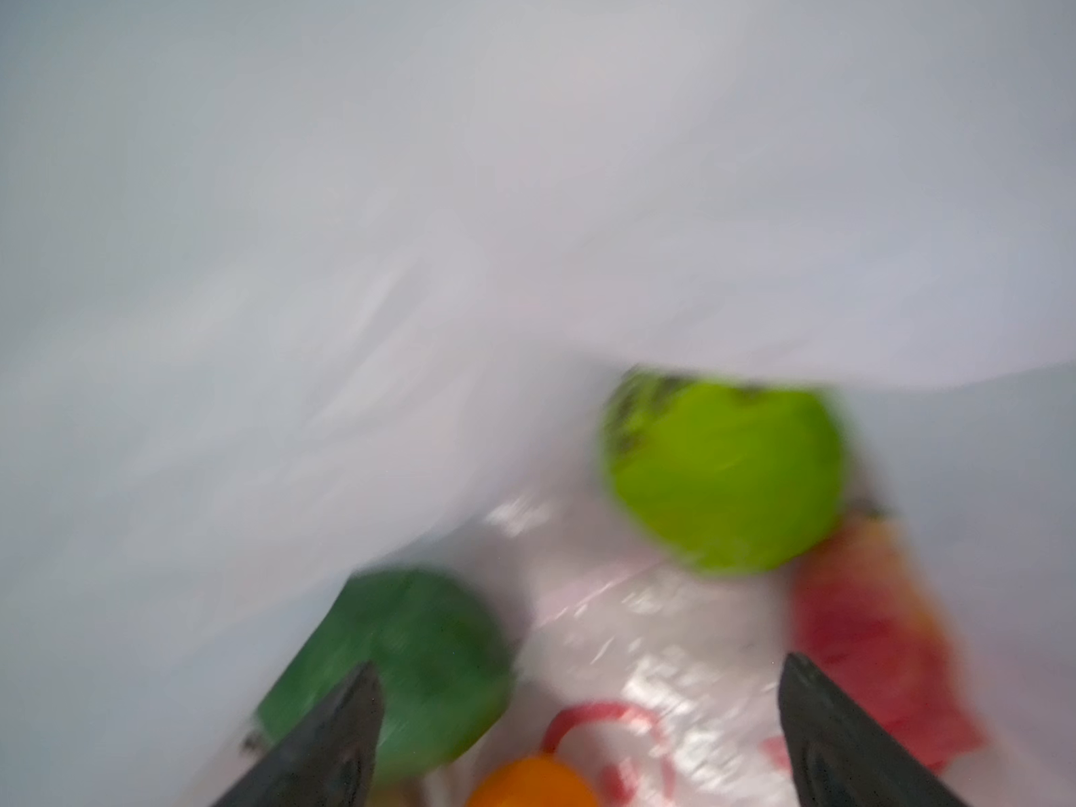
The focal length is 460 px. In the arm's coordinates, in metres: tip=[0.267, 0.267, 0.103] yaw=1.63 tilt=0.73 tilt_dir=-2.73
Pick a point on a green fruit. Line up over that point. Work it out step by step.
Green fruit: pixel (722, 460)
Going straight down, the gripper lands at: (637, 604)
Offset right in the image ≈ 0.034 m
Offset up in the image ≈ 0.044 m
Image right, in the arm's axes = (cos(yaw), sin(yaw)) = (cos(1.63), sin(1.63)) = (-0.059, 0.998)
Image up, in the arm's axes = (-sin(yaw), cos(yaw)) = (-0.998, -0.059)
Move = offset right × image right + offset up × image up = 0.034 × (-0.059, 0.998) + 0.044 × (-0.998, -0.059) = (-0.046, 0.031) m
New position = tip + move = (0.267, 0.267) + (-0.046, 0.031) = (0.221, 0.298) m
Length of the move = √((-0.046)² + 0.031²) = 0.055 m
Lined up before moving (within 0.02 m)? 0.055 ≥ 0.02, so no
